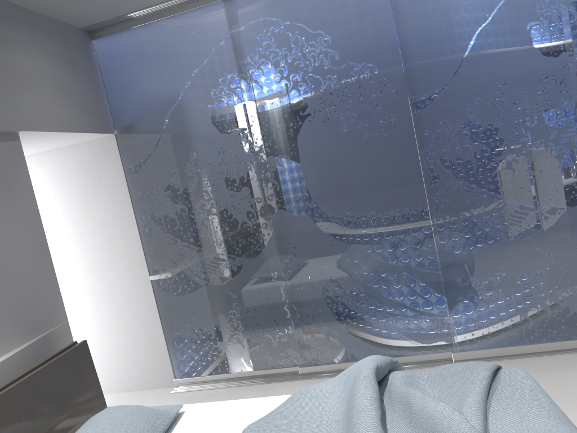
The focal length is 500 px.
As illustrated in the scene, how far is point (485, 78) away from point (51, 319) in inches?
114

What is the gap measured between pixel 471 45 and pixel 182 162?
81.0 inches

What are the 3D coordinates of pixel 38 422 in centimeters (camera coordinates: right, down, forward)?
(-114, 93, 227)

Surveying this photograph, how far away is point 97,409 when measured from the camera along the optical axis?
2.65 meters

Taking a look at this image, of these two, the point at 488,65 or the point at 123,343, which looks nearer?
the point at 488,65

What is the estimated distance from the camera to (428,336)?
3363 mm

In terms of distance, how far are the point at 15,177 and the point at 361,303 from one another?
2258 millimetres

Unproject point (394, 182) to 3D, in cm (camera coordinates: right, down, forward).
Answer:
(69, -22, 326)

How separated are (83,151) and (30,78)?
926 mm

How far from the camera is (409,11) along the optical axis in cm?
306

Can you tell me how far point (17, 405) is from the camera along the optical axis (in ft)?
7.16

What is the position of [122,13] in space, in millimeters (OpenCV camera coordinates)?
(-1131, -1384, 3405)

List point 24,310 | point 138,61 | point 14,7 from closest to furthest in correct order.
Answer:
point 24,310 → point 14,7 → point 138,61

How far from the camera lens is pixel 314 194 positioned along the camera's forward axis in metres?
3.39

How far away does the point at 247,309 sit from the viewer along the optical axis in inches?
144

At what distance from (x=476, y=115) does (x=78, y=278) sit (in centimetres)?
316

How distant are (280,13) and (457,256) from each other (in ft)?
6.40

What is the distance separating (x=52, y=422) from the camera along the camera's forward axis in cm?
235

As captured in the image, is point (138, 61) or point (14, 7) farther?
point (138, 61)

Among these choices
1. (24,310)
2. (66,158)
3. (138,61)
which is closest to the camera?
(24,310)

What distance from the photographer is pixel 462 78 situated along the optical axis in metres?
3.05

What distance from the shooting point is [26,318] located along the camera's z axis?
2.60 meters

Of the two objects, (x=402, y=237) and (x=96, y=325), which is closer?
(x=402, y=237)
